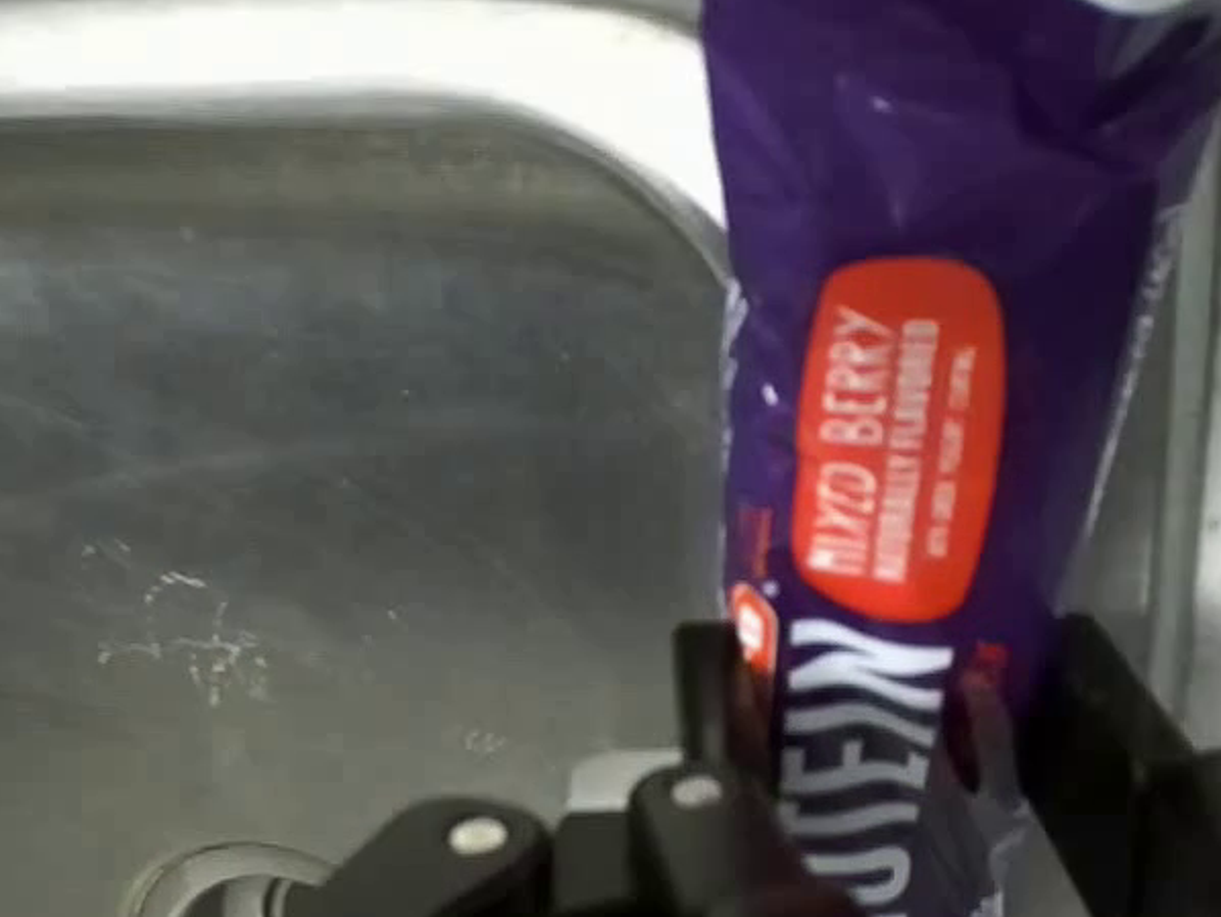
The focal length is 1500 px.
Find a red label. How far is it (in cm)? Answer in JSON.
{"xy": [899, 423], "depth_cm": 13.8}
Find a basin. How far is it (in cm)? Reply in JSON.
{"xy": [9, 348], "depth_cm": 36.7}
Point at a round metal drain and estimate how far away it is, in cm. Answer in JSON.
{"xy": [209, 899], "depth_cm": 45.4}
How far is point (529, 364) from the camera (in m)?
0.33
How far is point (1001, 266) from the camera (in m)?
0.13
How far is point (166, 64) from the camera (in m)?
0.19
